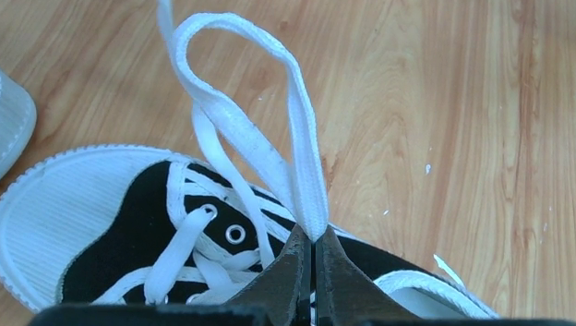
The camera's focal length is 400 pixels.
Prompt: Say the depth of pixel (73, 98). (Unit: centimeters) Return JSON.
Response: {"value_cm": 24}

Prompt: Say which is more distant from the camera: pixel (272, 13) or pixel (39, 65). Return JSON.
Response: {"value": "pixel (272, 13)"}

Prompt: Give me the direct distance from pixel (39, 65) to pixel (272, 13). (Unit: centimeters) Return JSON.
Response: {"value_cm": 15}

